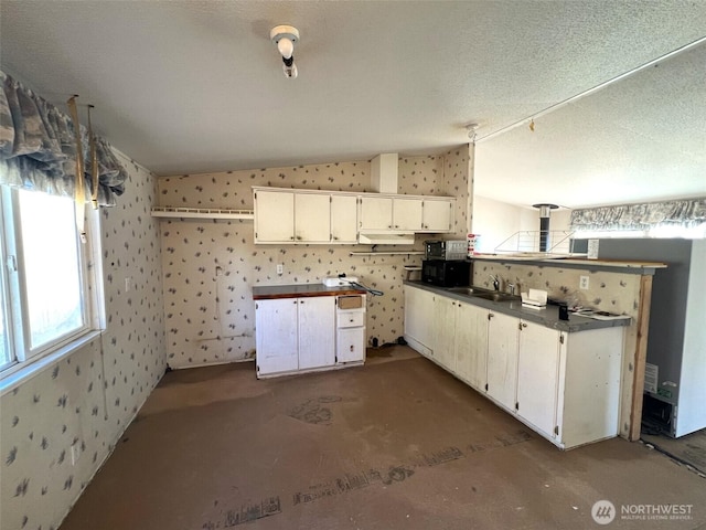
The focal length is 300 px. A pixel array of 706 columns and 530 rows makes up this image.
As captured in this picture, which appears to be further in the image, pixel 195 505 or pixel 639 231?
pixel 639 231

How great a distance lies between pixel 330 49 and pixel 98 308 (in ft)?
7.20

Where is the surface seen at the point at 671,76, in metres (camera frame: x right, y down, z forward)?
(2.14, -1.26, 2.00)

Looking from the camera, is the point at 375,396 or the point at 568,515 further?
the point at 375,396

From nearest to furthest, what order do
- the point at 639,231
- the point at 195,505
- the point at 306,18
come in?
the point at 306,18, the point at 195,505, the point at 639,231

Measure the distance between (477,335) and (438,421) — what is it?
34.1 inches

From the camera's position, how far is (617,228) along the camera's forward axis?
5.82 metres

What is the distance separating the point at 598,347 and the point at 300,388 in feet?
8.33

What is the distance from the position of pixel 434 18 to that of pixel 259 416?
289 centimetres

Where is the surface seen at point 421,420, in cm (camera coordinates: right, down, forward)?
(57, 129, 249)

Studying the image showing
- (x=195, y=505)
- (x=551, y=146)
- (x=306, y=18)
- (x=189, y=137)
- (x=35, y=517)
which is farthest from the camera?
(x=551, y=146)

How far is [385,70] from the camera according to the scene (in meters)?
1.62

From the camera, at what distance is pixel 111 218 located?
7.33 feet

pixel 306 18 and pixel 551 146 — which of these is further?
pixel 551 146

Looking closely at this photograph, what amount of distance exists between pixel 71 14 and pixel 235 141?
5.05 feet

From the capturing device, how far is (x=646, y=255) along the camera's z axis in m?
2.35

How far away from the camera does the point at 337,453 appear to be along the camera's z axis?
2.09 meters

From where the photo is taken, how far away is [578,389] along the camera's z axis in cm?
208

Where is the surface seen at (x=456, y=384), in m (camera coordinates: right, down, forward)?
(1.07, 1.24, 3.09)

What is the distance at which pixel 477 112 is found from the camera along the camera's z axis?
2461 millimetres

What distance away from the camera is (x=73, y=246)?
1905mm

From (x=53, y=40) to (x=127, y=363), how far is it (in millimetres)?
2220

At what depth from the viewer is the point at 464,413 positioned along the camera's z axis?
2.58m
